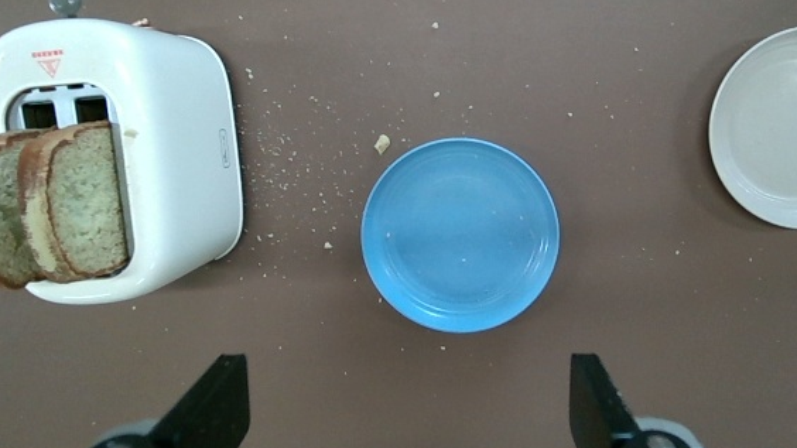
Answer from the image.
From the wrist camera, does the slice @ (71, 212) show up left or right of the gripper?
Answer: left
How far left or right of the fingertips is the blue plate @ (461, 229)?
Answer: 26 millimetres to the right
How far apart sideways are the gripper tips and the white toaster @ (65, 71), and in what direction?
Answer: 275 millimetres to the left
What's the camera's distance to the white toaster @ (65, 71)?
Answer: 407 millimetres
How much more must the gripper move forward for its fingers to be level with the blue plate @ (461, 229)?
Answer: 397 millimetres
